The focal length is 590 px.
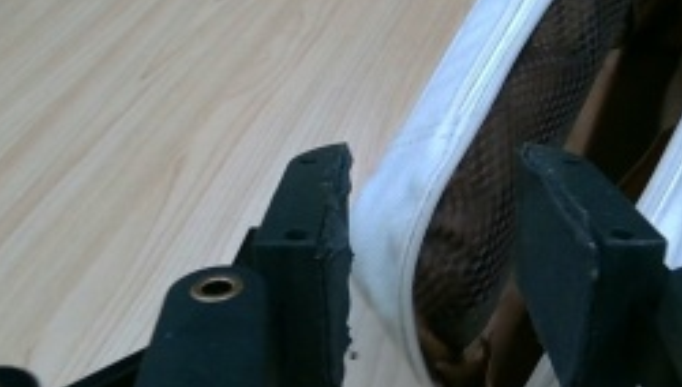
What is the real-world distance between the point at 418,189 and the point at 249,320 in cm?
8.2

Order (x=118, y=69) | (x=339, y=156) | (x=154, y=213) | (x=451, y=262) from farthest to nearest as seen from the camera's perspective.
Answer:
(x=118, y=69) > (x=154, y=213) > (x=451, y=262) > (x=339, y=156)

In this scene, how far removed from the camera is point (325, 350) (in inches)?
3.35

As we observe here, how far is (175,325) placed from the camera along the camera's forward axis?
0.234 ft

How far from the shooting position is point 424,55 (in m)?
0.326

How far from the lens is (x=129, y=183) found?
0.309m

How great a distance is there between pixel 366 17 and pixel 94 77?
167 mm

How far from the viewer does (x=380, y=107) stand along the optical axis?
308 millimetres

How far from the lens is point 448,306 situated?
16.4cm

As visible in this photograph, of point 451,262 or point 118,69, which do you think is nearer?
point 451,262

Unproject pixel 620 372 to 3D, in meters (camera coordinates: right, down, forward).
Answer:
(0.040, 0.026, 0.081)

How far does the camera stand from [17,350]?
10.35 inches

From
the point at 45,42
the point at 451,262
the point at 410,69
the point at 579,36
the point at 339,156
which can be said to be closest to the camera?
the point at 339,156

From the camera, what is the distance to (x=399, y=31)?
34.2 cm

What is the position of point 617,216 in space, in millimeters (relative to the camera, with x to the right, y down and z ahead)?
(40, 3, 82)

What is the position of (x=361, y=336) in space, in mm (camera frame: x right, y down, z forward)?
(9, 57, 235)

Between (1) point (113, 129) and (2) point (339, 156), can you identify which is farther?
(1) point (113, 129)

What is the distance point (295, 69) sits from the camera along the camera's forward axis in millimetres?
338

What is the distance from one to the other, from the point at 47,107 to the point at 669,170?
13.23 inches

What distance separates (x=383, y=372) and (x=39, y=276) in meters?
0.169

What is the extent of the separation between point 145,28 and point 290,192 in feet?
1.078

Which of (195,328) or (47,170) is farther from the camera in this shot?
(47,170)

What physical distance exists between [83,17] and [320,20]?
6.50 inches
